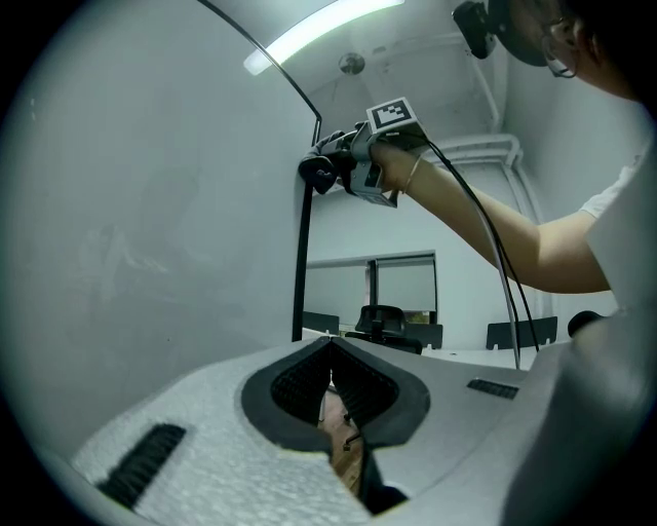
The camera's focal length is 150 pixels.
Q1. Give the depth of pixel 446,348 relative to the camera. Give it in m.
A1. About 1.207 metres.

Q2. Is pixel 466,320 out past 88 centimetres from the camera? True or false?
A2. True.

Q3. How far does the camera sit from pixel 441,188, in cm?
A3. About 16.8 centimetres.

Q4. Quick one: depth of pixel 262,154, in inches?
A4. About 6.8 inches.

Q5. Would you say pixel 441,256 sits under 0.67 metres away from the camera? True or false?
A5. False.

